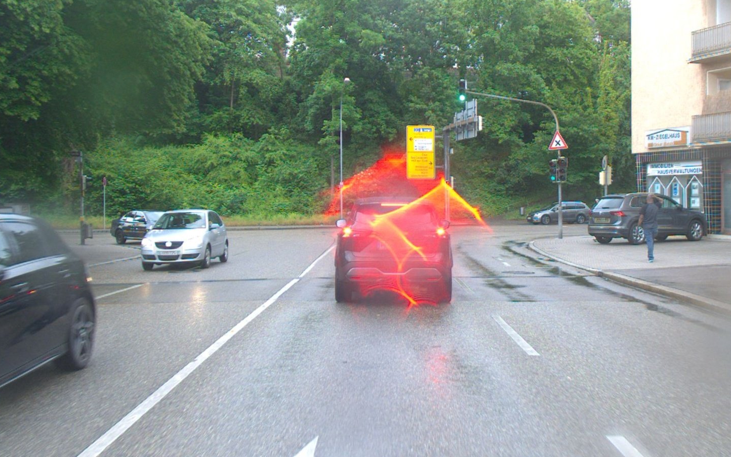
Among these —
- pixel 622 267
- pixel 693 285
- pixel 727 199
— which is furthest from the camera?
pixel 727 199

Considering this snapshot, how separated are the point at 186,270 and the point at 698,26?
795 inches

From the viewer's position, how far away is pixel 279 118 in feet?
239

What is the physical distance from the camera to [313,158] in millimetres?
64497

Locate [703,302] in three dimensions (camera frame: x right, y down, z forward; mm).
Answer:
(5184, 1090, 12343)

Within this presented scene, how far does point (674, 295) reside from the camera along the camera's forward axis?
44.3ft

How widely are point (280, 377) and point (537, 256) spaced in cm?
1782

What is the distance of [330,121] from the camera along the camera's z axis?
196 feet

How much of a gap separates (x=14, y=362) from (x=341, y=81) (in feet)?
179

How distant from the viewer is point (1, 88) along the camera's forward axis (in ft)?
73.1

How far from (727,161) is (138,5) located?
68.3 ft

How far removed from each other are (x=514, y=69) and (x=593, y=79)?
896cm

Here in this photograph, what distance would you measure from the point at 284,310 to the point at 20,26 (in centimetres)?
1465

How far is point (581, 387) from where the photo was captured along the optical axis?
6893 mm

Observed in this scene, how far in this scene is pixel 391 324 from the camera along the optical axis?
1039 centimetres

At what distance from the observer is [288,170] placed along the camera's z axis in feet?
199

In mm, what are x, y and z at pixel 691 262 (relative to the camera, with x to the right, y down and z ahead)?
(7656, 768, 18917)

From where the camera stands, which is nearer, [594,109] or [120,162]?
[120,162]

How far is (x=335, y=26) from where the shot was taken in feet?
192

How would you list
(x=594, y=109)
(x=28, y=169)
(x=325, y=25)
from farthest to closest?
(x=594, y=109) → (x=325, y=25) → (x=28, y=169)

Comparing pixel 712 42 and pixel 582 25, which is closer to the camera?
pixel 712 42

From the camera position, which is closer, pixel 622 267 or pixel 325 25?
pixel 622 267

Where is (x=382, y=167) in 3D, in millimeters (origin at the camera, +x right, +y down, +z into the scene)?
(1321, -4464, 63284)
